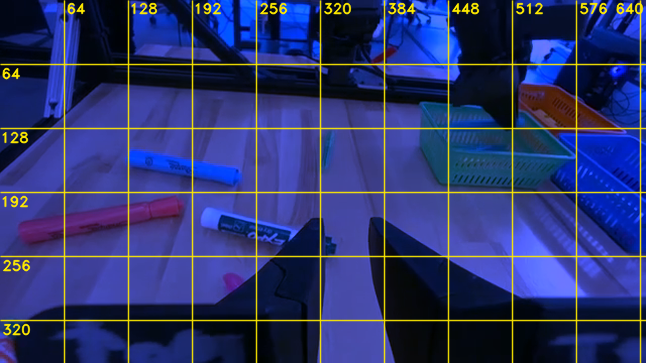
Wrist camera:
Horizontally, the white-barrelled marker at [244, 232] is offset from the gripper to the left.
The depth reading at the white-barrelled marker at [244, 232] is 11.1 in.
